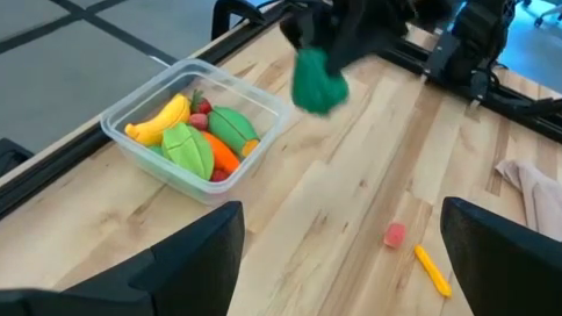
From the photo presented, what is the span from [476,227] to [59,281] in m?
0.399

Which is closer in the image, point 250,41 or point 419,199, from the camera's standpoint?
point 419,199

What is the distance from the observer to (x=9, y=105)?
1584mm

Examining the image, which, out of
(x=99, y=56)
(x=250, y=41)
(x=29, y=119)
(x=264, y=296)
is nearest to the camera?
(x=264, y=296)

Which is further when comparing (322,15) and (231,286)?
(322,15)

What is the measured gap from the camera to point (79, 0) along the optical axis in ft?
7.073

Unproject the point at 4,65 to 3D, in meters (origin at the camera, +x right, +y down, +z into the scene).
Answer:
(-1.217, -0.408, 1.723)

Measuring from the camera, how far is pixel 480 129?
649 millimetres

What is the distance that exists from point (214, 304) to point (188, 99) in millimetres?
464

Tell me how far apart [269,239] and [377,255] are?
0.132 metres

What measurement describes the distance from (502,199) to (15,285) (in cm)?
60.9

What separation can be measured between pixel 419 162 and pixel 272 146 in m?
0.229

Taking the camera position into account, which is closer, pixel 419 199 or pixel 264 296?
pixel 264 296

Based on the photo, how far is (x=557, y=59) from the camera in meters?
2.993

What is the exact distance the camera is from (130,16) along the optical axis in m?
2.140

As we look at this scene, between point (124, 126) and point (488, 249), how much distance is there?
437mm

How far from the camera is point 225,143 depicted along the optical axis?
484 millimetres

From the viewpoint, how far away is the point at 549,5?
3.521 metres

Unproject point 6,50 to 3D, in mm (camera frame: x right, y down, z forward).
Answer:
(-1252, -493, 1785)

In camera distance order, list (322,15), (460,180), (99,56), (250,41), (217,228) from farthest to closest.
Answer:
(99,56) → (250,41) → (460,180) → (322,15) → (217,228)

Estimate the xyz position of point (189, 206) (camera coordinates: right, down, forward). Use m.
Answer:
(-0.106, 0.056, 0.450)

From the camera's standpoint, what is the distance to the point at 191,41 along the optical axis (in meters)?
2.100

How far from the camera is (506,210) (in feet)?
1.749
